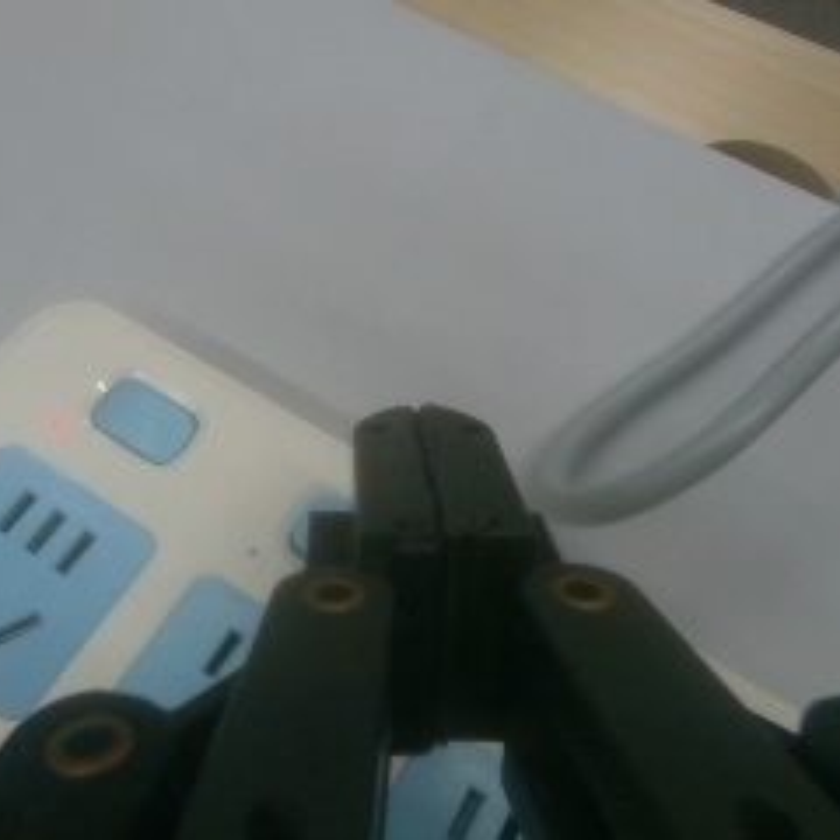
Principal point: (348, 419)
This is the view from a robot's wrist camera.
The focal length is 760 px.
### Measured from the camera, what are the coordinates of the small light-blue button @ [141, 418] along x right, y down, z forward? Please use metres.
(-0.037, 0.000, 0.135)

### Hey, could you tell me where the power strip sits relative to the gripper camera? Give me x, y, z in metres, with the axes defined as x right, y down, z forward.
(-0.047, 0.022, 0.122)

